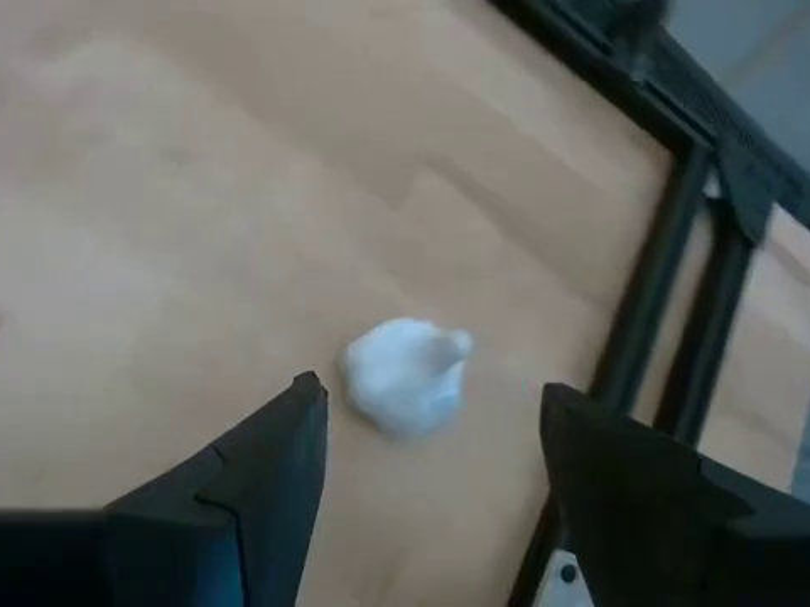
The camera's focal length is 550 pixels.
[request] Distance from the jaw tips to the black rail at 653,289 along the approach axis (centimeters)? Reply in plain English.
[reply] Something like 23.0 cm.
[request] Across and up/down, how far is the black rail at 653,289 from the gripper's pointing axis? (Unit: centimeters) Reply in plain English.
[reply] You'd move 15.6 cm right and 5.6 cm down.
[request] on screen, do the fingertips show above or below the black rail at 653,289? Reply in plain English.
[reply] The fingertips appear below the black rail at 653,289 in the picture.
